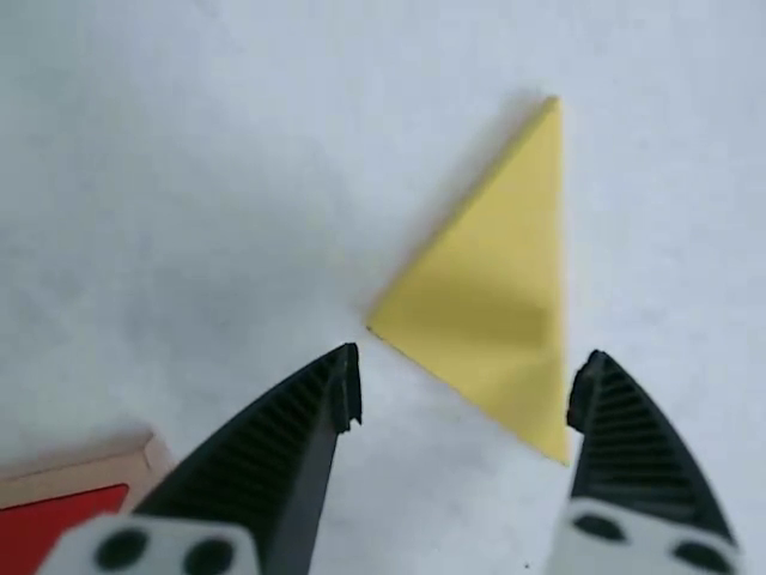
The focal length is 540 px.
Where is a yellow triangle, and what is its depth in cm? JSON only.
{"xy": [497, 282], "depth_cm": 14.0}
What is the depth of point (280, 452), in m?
0.10
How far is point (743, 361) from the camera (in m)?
0.15
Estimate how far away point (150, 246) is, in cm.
14.0
